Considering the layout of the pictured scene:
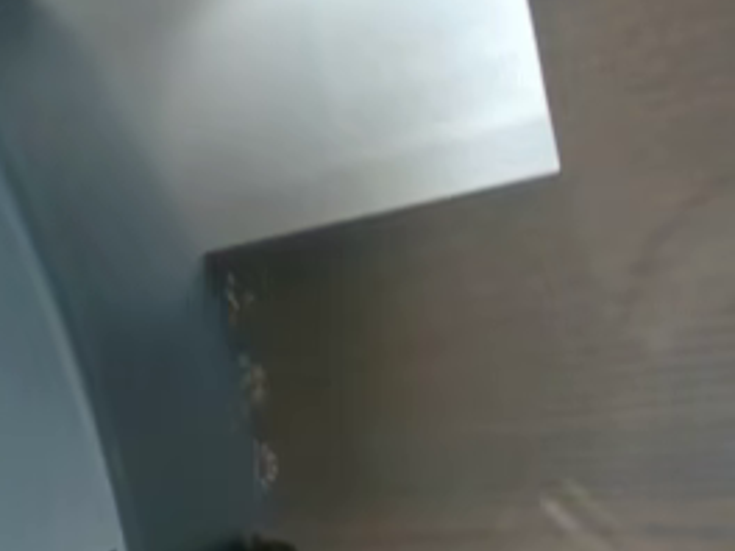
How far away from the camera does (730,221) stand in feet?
0.440

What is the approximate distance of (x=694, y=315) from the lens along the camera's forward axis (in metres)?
0.137

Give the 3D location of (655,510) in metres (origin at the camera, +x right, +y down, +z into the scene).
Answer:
(0.040, 0.034, 0.142)

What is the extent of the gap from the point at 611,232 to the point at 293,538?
3.05 inches

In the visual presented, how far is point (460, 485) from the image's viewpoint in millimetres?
153

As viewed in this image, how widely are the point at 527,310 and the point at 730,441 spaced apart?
1.25 inches

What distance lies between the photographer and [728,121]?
0.133m

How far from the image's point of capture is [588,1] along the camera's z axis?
13.7 centimetres

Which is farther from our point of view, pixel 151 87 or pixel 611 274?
pixel 151 87

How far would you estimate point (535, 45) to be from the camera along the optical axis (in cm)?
14.1

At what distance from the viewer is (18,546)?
141 mm

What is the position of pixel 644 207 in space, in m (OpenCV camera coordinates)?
(0.038, -0.010, 0.138)

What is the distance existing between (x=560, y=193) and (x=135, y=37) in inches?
3.30

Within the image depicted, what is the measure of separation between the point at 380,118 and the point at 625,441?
61 mm

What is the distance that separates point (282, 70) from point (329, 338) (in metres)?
0.047

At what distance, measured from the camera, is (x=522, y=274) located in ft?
0.477

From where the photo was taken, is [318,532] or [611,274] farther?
[318,532]

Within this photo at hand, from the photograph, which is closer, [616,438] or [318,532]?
[616,438]

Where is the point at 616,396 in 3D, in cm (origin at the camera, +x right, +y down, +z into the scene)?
(3.5, 1.8, 14.2)

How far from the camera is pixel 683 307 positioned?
0.137 meters
